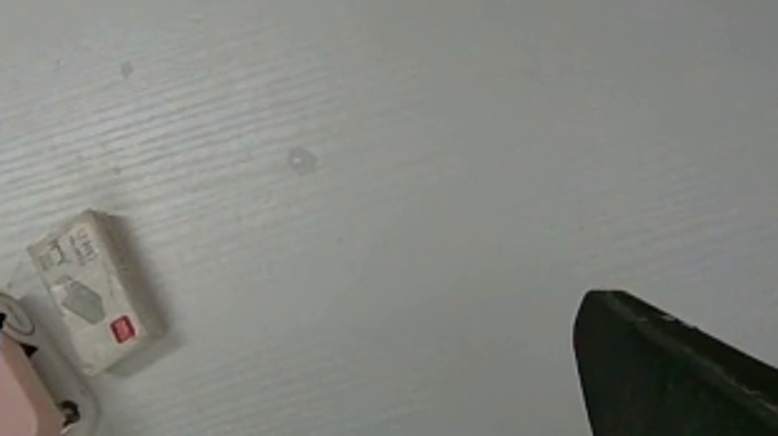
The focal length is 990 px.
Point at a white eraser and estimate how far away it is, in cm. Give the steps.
Pixel: (96, 289)
Edges: (63, 229), (127, 357)
Span in pixels = sqrt((127 - 63)^2 + (357 - 229)^2) = 143 px
Real span: about 5.4 cm
Depth = focal length * real span / span in pixels = 990 * 5.4 / 143 = 37.4 cm
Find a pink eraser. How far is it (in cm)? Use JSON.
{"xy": [23, 424], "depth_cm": 34.3}
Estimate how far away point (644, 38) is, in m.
0.339
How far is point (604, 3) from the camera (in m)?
0.344
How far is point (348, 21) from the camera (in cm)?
36.8
